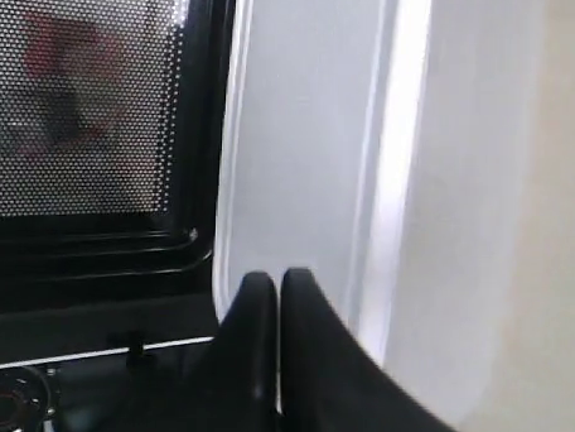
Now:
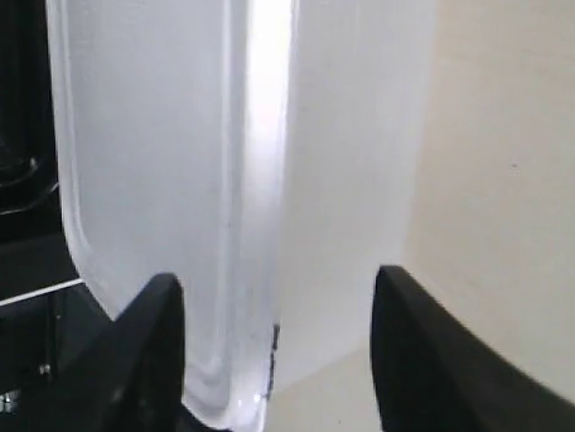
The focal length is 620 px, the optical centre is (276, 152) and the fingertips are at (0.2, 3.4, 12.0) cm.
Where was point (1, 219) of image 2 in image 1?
[164, 275]
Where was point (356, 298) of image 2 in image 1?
[460, 375]
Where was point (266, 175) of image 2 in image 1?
[385, 255]
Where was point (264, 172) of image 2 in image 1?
[384, 252]
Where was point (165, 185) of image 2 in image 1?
[304, 255]
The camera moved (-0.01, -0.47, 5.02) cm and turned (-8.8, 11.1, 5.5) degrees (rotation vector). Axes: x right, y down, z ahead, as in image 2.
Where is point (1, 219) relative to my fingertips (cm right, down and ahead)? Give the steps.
In image 1: (164, 275)
Lens distortion: small
Corrected for the turn = (164, 275) rotated by (8.8, -11.1, -5.5) degrees = (46, 198)
Shift in x = 46 - 1 = 45 px
Pixels from centre = 46 - 276 = -230 px
Depth = (focal length · move right - pixels from centre · move ahead) / shift = (620 · (-0.01) - (-230) · 5.02) / 45 = (-6.2 - (-1154.6)) / 45 = 1148.4 / 45 = 25.5 cm
Right of the camera = (x - centre x) · depth / focal length = (1 - 276) · 25.5 / 620 = -11.3 cm
Down from the camera = (y - centre y) · depth / focal length = (219 - 152) · 25.5 / 620 = 2.8 cm
From the fingertips = (right, down, depth) - fingertips = (-11.3, 2.8, 25.5) - (0.2, 3.4, 12.0) = (-11.5, -0.6, 13.5) cm
Is that point where the fingertips would close? no
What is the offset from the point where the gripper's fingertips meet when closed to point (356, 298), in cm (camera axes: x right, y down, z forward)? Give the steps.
In image 1: (460, 375)
Lens distortion: small
Corrected for the turn = (460, 375) rotated by (8.8, -11.1, -5.5) degrees = (345, 254)
Shift in y = 254 - 298 = -44 px
Pixels from centre = 254 - 152 = 102 px
Depth = (focal length · move down - pixels from centre · move ahead) / shift = (620 · (-0.47) - 102 · 5.02) / (-44) = (-291.4 - 512.04) / (-44) = -803.44 / (-44) = 18.3 cm
Right of the camera = (x - centre x) · depth / focal length = (356 - 276) · 18.3 / 620 = 2.4 cm
Down from the camera = (y - centre y) · depth / focal length = (298 - 152) · 18.3 / 620 = 4.3 cm
From the fingertips = (right, down, depth) - fingertips = (2.4, 4.3, 18.3) - (0.2, 3.4, 12.0) = (2.2, 0.9, 6.3) cm
Is that point where the fingertips would close? no
